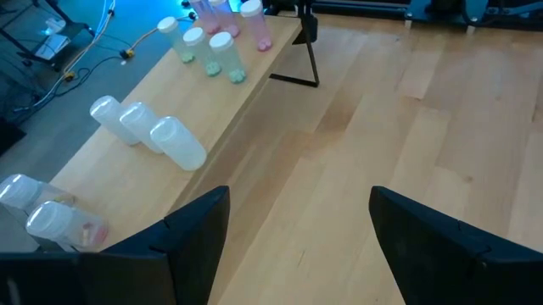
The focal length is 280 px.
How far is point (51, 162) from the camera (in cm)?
193.1
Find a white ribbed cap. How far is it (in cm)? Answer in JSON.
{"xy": [19, 186], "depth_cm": 28.5}
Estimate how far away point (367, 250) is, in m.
0.35
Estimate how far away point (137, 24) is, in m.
2.69
